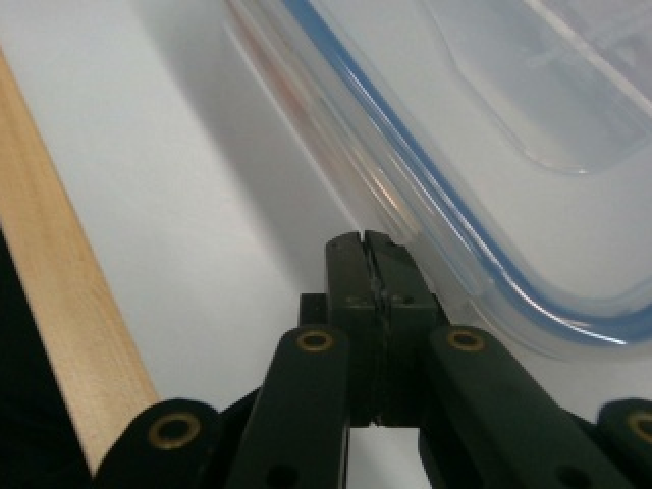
the depth at pixel column 115, row 363 in cm? Number only. Answer: 14.6
Judging by depth only, is pixel column 386, row 329 nearer to the viewer than pixel column 66, row 233? Answer: Yes
Find the distance between pixel column 591, row 53 and the camera. Answer in cm. Number only. Answer: 18.3
